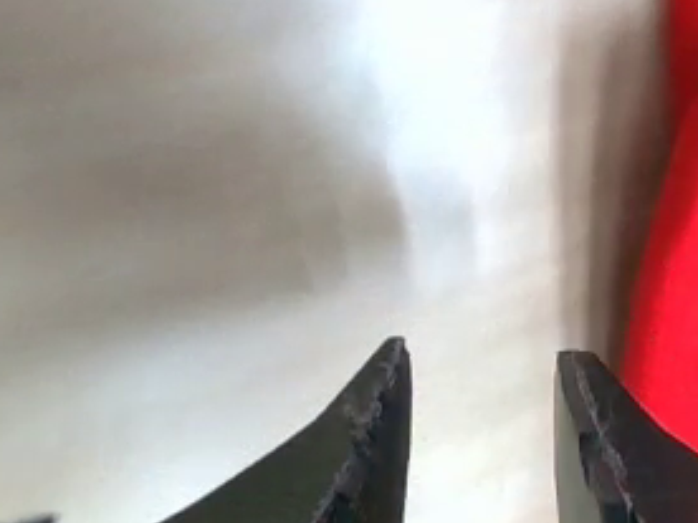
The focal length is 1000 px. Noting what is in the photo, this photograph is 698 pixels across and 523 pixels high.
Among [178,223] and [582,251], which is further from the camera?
[582,251]

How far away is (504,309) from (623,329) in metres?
0.031

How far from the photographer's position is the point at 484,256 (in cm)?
17.4

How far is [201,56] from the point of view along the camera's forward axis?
0.140 meters

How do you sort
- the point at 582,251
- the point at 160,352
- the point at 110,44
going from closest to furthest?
the point at 110,44, the point at 160,352, the point at 582,251

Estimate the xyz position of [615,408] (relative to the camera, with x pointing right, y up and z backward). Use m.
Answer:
(0.031, -0.017, -0.113)

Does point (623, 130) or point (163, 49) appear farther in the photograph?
point (623, 130)

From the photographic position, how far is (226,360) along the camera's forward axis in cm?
16.4

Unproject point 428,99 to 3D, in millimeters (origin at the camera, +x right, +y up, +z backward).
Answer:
(13, 25, -156)

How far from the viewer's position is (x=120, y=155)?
0.467 ft

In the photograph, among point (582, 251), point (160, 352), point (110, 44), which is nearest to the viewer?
point (110, 44)

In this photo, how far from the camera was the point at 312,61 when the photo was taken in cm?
14.6

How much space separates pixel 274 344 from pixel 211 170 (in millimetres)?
33

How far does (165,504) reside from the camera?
0.566 feet

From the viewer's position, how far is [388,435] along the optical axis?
0.117m

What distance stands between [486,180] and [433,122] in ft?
0.051

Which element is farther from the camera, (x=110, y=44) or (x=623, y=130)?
(x=623, y=130)

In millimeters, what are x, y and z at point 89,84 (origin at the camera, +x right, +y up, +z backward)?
(-33, 23, -136)

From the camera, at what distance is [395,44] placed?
0.149 m

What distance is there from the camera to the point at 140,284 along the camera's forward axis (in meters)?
0.152

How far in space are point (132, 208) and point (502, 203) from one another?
0.061 metres

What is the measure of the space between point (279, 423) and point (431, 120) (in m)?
0.058

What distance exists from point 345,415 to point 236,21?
0.191 feet
